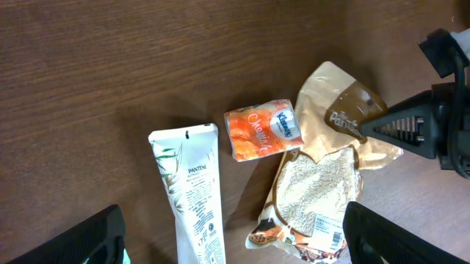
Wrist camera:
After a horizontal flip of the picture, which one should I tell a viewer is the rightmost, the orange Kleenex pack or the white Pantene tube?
the white Pantene tube
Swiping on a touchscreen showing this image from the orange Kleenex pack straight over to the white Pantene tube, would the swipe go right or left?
left
